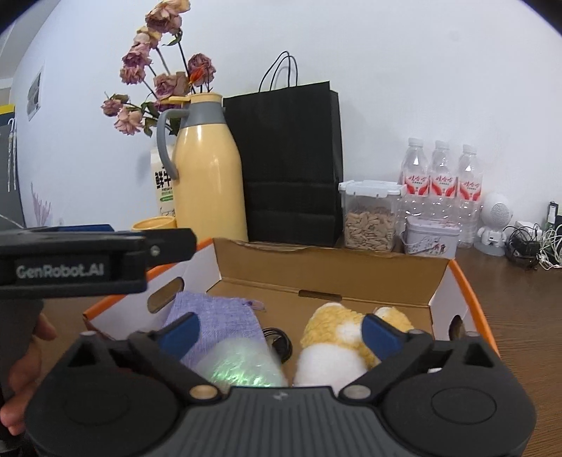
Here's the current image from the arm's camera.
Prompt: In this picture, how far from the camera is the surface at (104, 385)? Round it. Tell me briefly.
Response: I'd say 5 cm.

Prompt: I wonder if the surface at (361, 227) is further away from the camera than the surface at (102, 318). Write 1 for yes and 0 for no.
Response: 1

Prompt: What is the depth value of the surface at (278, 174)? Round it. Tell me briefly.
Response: Its depth is about 52 cm.

